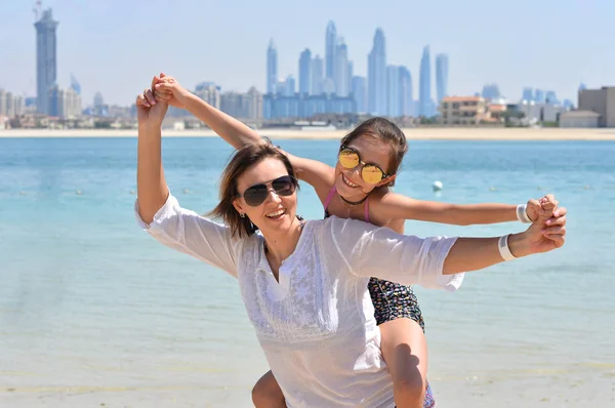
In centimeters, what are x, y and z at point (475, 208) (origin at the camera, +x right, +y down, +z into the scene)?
(49, 1, 270)

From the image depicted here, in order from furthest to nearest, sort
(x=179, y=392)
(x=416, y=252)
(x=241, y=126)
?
(x=179, y=392) → (x=241, y=126) → (x=416, y=252)

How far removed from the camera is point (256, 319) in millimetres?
2705

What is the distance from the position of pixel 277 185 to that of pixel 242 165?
0.13 metres

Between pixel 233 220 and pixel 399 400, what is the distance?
0.74 m

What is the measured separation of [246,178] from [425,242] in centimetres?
58

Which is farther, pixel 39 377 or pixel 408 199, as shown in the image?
pixel 39 377

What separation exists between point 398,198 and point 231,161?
0.54 metres

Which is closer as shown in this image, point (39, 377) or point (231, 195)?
point (231, 195)

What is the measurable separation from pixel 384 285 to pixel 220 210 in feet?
2.18

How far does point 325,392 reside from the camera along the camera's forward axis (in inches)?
107

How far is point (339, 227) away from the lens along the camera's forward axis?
267 cm

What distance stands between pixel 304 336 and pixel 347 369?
171mm

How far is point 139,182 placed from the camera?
9.52 feet

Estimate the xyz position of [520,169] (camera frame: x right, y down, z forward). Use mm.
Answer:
(10093, -1629, 43438)

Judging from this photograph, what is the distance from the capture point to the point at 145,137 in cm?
291

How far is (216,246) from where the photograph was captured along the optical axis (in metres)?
2.89

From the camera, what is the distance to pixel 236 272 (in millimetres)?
2939

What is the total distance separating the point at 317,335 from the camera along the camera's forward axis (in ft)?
8.64

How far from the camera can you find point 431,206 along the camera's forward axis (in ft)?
9.37

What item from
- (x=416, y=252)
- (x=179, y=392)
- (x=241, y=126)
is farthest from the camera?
(x=179, y=392)

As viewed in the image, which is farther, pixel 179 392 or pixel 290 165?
pixel 179 392

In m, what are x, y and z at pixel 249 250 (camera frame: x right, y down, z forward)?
(-0.18, 0.14, 2.81)
